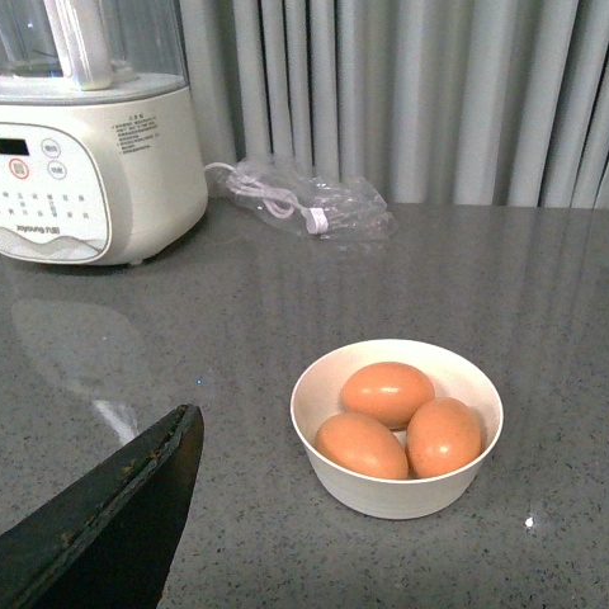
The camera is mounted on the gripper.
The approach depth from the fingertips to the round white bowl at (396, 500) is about 9.9 centimeters.
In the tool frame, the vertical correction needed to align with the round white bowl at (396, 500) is 14.3 centimeters down.
